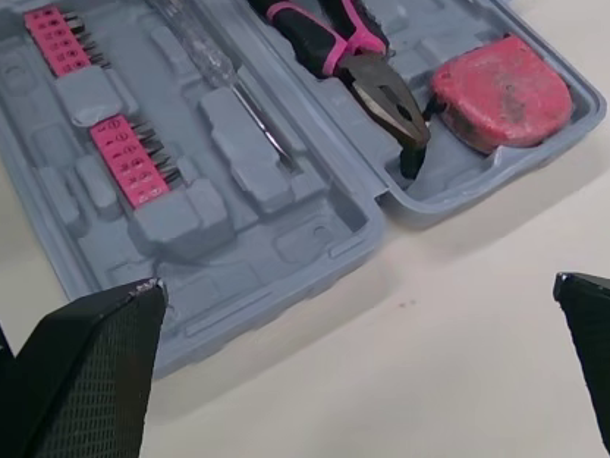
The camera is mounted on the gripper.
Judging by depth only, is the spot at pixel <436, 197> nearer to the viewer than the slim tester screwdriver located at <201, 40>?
yes
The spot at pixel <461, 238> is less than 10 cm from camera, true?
no
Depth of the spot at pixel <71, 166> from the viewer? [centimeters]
24.6 cm
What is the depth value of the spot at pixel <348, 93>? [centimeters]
27.0 cm
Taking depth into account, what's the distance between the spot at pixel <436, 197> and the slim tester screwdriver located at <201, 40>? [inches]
5.4 in
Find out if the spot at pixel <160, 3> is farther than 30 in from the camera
no
